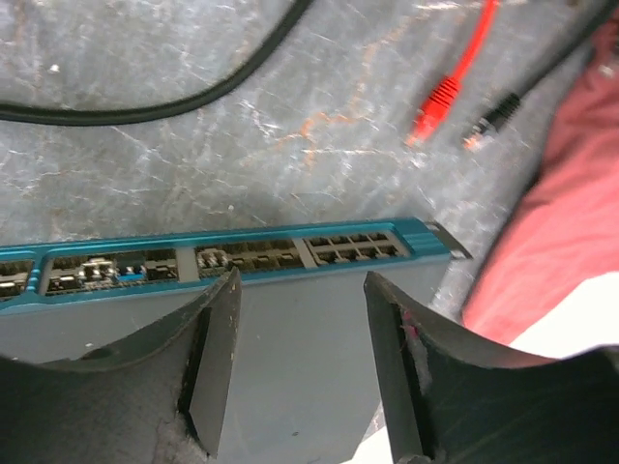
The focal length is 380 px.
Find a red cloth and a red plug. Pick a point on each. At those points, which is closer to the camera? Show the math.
Red cloth: at (559, 242), depth ~ 33.0 cm
Red plug: at (435, 110), depth ~ 21.3 cm
Depths: 21.3 < 33.0
Closer: red plug
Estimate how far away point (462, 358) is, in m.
0.067
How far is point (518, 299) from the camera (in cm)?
38.8
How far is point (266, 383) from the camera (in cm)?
25.7
